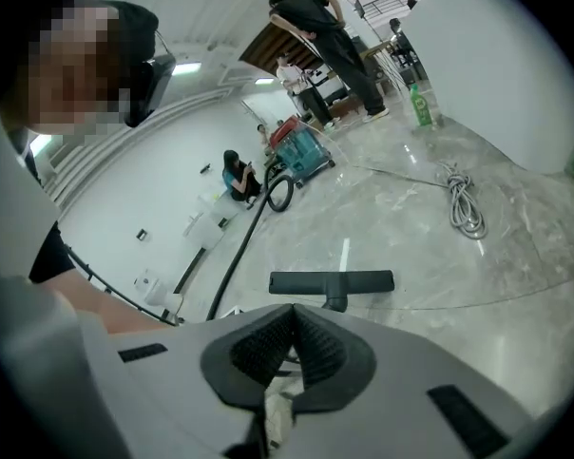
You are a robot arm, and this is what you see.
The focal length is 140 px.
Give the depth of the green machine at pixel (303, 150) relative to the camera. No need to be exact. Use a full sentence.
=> The estimated depth of the green machine at pixel (303, 150) from the camera is 0.9 metres.
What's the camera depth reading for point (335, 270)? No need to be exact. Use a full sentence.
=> The scene depth at point (335, 270) is 0.4 metres.
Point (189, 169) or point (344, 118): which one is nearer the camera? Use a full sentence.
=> Between point (344, 118) and point (189, 169), the nearer to the camera turns out to be point (344, 118).
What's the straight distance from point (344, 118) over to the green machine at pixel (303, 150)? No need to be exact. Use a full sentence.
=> A straight line from point (344, 118) to the green machine at pixel (303, 150) would be 2.2 metres long.
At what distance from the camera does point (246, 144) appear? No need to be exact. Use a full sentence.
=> From the look of it, point (246, 144) is 3.9 metres from the camera.
